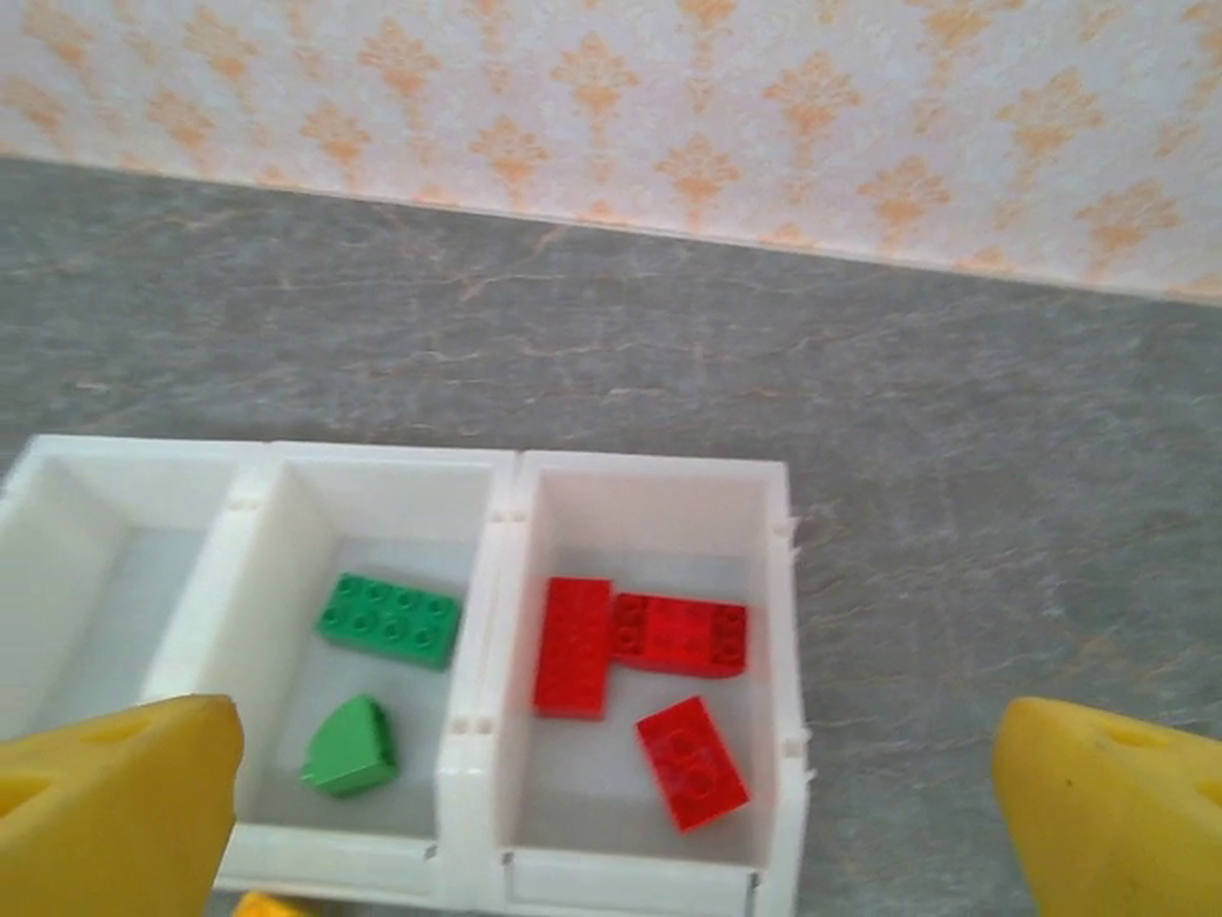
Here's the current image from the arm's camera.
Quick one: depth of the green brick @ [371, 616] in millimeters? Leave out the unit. 355
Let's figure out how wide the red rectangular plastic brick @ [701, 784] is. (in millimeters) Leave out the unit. 31
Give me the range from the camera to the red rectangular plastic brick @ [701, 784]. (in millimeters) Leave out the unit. 311
